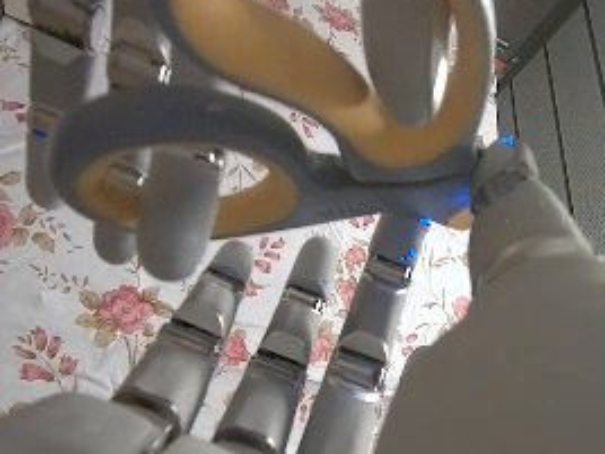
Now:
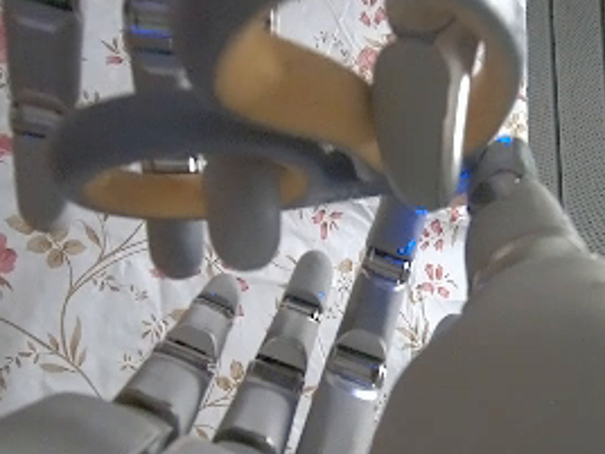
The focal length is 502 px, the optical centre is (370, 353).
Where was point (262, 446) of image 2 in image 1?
on the gripper
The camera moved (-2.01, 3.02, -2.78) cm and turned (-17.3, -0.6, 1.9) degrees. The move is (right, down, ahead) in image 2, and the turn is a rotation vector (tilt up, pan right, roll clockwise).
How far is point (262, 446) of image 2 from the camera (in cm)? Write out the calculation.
In image 1: it moves with the camera, so can't triangulate
Estimated depth ≈ 11.4 cm
